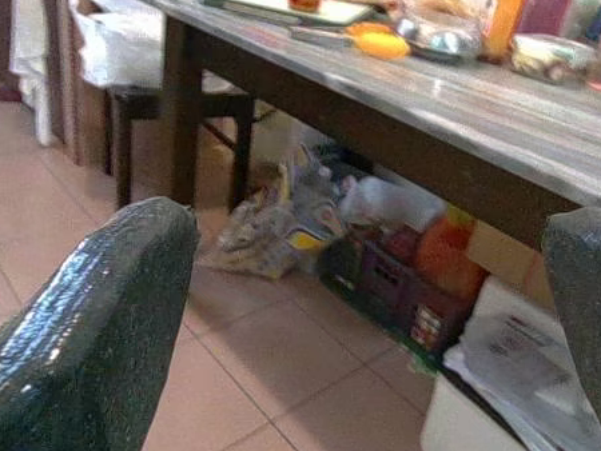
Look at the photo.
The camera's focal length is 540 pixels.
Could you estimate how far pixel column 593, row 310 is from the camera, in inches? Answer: approximately 3.2 in
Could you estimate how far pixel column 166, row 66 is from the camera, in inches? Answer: approximately 41.9 in
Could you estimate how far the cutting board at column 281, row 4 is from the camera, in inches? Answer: approximately 39.2 in
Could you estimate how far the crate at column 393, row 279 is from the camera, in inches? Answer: approximately 51.9 in
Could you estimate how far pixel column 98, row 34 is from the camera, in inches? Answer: approximately 53.3 in
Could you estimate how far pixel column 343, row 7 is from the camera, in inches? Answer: approximately 44.2 in
